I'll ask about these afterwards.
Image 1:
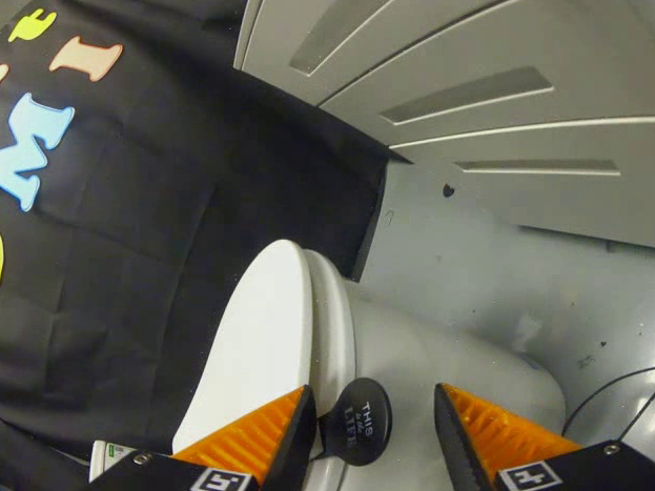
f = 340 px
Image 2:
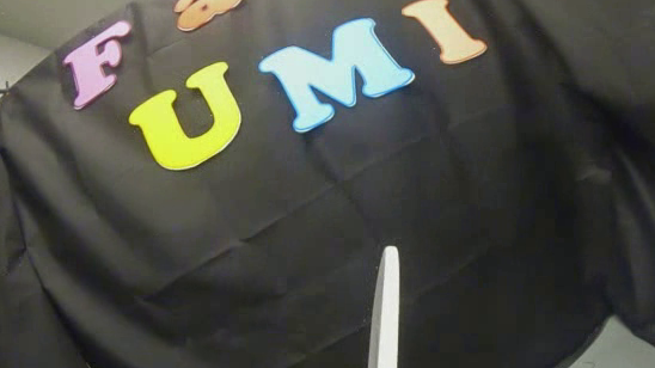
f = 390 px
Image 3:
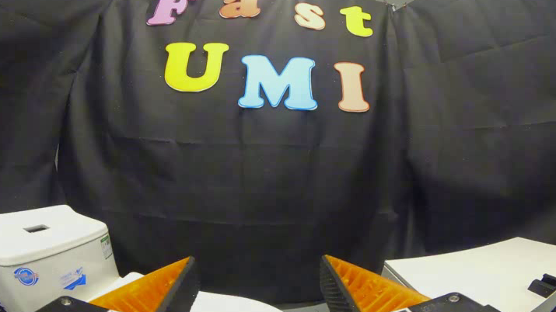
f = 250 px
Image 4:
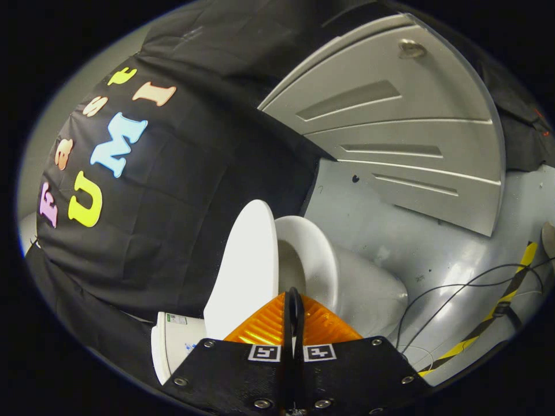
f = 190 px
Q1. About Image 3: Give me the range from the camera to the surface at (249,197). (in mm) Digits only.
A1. 1116

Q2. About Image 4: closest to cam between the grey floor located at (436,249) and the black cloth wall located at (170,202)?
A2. grey floor

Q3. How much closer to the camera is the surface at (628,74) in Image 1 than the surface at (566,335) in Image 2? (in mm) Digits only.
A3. 945

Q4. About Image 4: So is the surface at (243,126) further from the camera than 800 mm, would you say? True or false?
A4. true

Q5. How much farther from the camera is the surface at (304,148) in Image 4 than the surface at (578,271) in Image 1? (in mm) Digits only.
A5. 801

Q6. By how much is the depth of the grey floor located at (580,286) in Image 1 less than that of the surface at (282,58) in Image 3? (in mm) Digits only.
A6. 720

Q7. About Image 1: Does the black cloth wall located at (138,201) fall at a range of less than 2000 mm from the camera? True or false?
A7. true

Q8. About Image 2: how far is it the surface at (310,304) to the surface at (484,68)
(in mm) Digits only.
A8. 970

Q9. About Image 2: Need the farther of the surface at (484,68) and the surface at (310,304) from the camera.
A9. surface at (484,68)

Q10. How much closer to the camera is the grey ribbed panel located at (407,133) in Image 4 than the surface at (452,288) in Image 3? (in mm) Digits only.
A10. 130

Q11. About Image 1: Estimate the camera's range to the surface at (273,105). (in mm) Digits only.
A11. 1104

